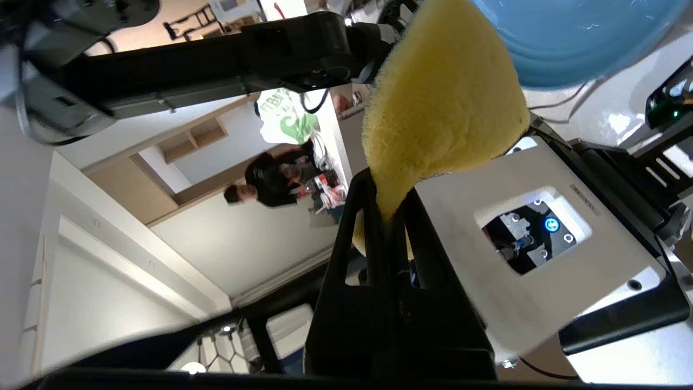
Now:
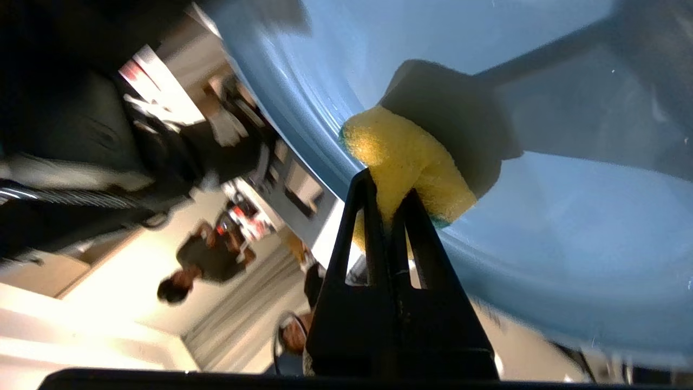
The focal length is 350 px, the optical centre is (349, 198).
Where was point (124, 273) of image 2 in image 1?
[202, 222]
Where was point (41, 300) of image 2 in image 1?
[135, 224]
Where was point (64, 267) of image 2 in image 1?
[160, 201]
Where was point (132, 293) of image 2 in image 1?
[202, 242]
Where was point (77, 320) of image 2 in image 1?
[155, 250]
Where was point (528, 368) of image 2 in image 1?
[613, 242]
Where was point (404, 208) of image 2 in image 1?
on the gripper
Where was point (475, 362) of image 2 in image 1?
on the gripper
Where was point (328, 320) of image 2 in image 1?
on the gripper
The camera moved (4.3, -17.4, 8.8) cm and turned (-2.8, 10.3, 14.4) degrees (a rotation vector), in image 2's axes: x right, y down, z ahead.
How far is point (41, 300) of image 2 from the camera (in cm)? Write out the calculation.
In image 1: (135, 224)
Lens distortion: small
Without the rotation = (135, 224) rotated by (2.8, -10.3, -14.4) degrees = (53, 277)
Shift in y = 277 - 300 = -23 px
Pixels from centre = 277 - 198 = 79 px
Depth = (focal length * move down - pixels from centre * move ahead) / shift = (350 * (-17.4) - 79 * 8.8) / (-23) = (-6090 - 695.2) / (-23) = -6785.2 / (-23) = 295.0 cm
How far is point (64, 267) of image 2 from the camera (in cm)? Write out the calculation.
In image 1: (160, 201)
Lens distortion: small
Without the rotation = (160, 201) rotated by (2.8, -10.3, -14.4) degrees = (76, 245)
Shift in y = 245 - 267 = -22 px
Pixels from centre = 245 - 198 = 47 px
Depth = (focal length * move down - pixels from centre * move ahead) / shift = (350 * (-17.4) - 47 * 8.8) / (-22) = (-6090 - 413.6) / (-22) = -6503.6 / (-22) = 295.6 cm
